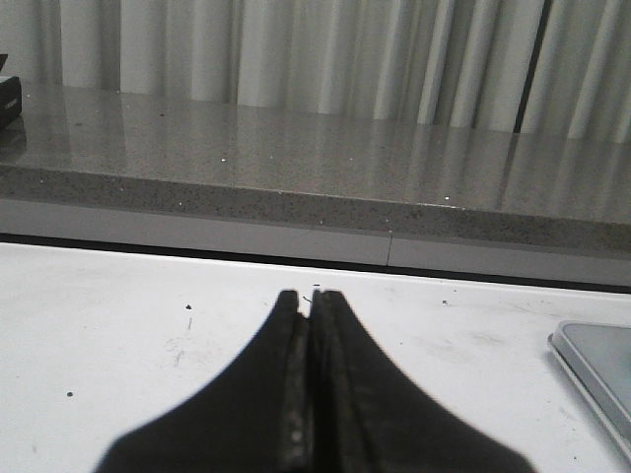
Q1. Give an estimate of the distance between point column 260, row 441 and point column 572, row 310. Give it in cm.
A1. 59.2 cm

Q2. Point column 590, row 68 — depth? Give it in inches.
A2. 40.5 in

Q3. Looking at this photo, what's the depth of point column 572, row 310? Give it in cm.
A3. 56.0 cm

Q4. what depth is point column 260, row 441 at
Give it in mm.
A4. 57 mm

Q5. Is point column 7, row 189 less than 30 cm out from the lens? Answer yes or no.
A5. no

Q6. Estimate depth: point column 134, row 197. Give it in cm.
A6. 57.1 cm

